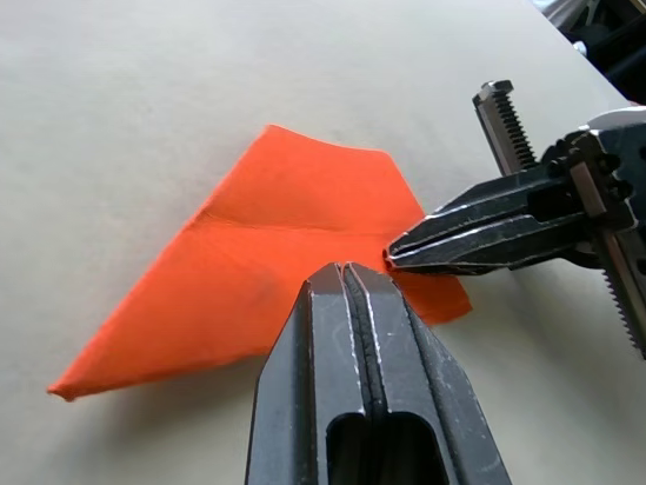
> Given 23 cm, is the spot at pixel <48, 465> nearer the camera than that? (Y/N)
Y
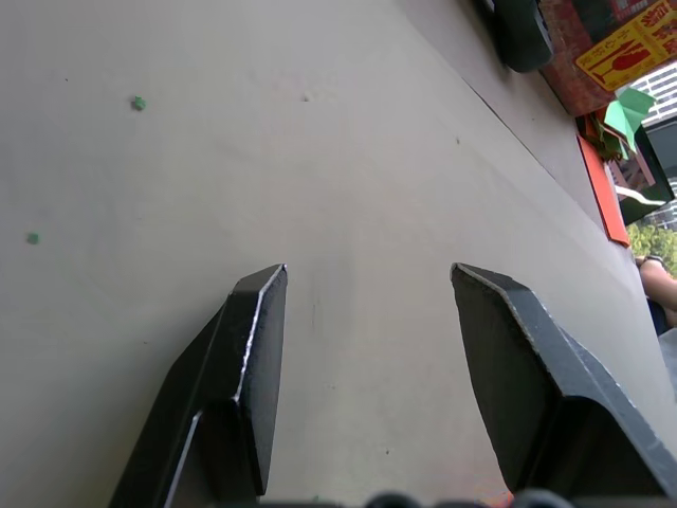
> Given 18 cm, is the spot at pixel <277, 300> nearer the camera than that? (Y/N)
Y
